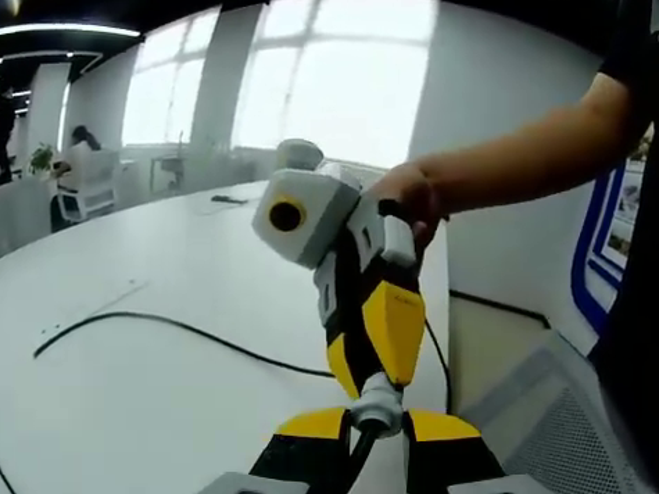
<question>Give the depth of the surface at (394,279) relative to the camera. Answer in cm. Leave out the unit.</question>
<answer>14.5</answer>
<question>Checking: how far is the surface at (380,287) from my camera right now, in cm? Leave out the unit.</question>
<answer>14.2</answer>
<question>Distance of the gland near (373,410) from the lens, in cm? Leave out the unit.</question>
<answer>10.5</answer>
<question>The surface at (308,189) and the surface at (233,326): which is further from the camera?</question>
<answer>surface at (233,326)</answer>
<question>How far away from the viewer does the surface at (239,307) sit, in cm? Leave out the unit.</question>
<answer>49.3</answer>
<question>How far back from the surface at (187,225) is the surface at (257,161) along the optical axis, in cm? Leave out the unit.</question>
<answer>190.9</answer>
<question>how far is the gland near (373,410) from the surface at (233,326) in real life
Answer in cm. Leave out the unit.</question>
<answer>37.9</answer>
